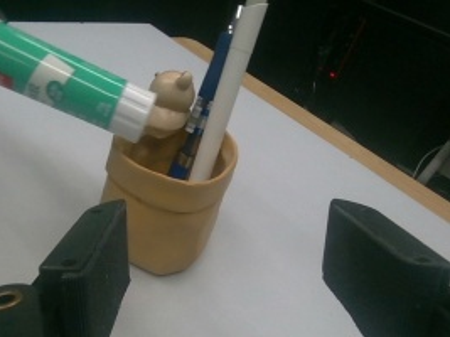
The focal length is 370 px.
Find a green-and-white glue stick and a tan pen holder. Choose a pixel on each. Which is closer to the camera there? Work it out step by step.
Green-and-white glue stick: at (10, 58), depth ≈ 14.8 cm
Tan pen holder: at (172, 206), depth ≈ 18.4 cm
Comparison: 14.8 < 18.4
Answer: green-and-white glue stick
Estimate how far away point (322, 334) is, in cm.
22.6
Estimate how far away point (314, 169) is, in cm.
38.2
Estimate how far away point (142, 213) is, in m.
0.19
